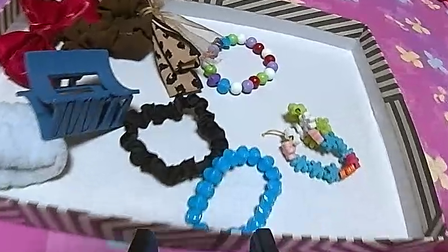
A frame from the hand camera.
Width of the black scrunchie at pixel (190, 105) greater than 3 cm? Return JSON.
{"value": true}
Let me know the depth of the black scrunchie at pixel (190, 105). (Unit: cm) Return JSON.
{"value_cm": 22.9}
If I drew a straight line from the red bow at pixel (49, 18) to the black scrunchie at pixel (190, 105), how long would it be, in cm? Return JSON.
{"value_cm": 14.5}
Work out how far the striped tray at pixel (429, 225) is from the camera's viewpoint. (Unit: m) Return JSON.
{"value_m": 0.193}
